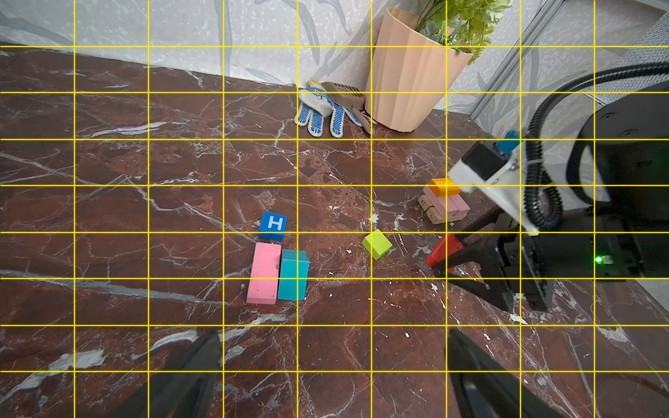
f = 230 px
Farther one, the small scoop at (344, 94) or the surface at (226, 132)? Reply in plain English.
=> The small scoop at (344, 94) lies farther out.
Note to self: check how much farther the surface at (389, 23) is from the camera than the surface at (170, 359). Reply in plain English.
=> The surface at (389, 23) is 0.254 metres farther back.
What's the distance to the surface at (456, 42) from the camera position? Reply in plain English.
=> The depth is 0.450 metres.
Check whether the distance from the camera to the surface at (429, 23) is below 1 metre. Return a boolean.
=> True
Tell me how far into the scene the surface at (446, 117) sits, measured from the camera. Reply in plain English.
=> Estimated at 0.732 metres.
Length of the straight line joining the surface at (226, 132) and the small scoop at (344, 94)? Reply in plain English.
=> approx 0.290 metres
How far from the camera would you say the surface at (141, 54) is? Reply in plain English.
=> It's 0.460 metres away.
